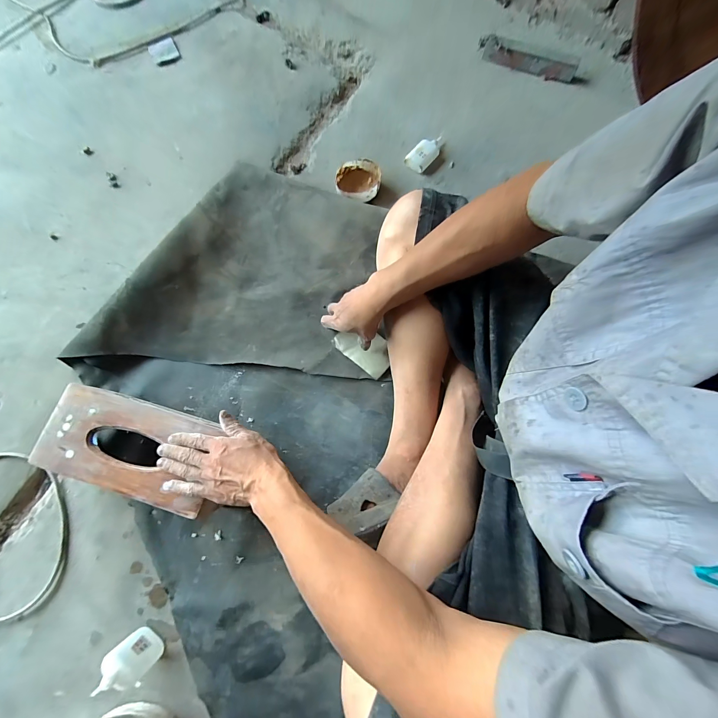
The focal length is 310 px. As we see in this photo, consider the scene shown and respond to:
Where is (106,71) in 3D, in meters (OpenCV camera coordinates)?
(-0.661, -0.751, 0.812)

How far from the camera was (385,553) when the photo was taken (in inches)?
14.23

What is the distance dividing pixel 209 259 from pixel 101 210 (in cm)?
30.3

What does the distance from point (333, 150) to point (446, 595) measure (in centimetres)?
85.4

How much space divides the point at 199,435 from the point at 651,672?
0.463 metres

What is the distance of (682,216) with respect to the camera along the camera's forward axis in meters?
0.185

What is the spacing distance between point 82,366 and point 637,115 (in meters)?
0.832

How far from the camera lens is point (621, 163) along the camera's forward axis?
0.812ft

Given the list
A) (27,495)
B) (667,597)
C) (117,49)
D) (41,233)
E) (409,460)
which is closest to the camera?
(667,597)

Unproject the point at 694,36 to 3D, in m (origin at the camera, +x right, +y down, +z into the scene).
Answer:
(0.674, -0.648, 0.625)

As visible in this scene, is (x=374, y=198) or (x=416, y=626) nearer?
(x=416, y=626)

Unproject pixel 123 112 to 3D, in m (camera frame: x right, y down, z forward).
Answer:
(-0.569, -0.595, 0.751)

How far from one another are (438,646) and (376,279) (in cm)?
37.8

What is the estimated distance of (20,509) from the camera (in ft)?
1.719

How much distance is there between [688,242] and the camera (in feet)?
0.628

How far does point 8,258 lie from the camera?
635mm

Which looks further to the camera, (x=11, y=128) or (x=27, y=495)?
(x=11, y=128)

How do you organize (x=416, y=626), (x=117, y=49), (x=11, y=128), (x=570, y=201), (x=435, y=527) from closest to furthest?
(x=416, y=626)
(x=570, y=201)
(x=435, y=527)
(x=11, y=128)
(x=117, y=49)

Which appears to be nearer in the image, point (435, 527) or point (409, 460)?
point (435, 527)

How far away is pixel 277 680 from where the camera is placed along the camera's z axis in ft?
1.475

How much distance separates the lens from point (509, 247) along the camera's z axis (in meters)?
0.362

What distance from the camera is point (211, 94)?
2.592 feet

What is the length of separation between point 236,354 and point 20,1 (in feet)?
4.353
